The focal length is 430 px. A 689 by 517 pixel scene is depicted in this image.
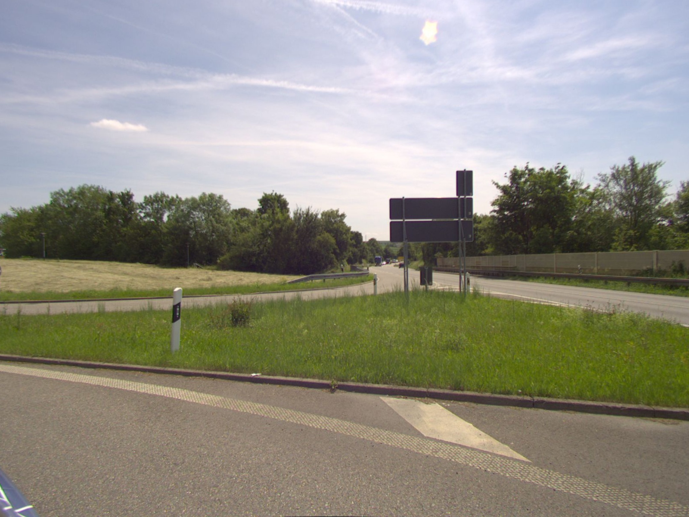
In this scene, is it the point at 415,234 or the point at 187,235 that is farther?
the point at 187,235

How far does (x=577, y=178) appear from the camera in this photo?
4031cm

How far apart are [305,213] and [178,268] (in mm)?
18975

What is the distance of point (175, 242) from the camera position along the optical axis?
55554 mm

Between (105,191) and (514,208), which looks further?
(105,191)

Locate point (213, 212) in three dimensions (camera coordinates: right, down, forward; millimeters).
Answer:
(-17877, -6053, 57817)

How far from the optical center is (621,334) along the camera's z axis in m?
7.49

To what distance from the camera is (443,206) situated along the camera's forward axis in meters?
15.5

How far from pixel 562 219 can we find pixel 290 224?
27.2 metres

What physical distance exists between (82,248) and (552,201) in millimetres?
62204

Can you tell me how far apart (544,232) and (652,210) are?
10920 mm

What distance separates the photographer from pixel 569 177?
3969 cm

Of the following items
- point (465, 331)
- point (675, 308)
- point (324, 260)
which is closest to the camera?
point (465, 331)

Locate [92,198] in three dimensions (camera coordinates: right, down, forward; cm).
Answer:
(-3872, -889, 6466)

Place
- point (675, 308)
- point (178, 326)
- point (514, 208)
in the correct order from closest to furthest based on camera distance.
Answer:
point (178, 326) → point (675, 308) → point (514, 208)

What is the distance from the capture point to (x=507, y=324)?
336 inches

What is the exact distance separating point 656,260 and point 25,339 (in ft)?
92.1

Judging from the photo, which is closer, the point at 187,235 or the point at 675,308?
the point at 675,308

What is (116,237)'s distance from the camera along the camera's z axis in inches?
2503

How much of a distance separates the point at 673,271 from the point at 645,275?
216 cm

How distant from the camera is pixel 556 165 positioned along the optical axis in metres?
43.3

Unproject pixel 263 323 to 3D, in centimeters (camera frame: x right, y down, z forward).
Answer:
(-175, 135, 916)

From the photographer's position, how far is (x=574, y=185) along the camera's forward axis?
4175cm
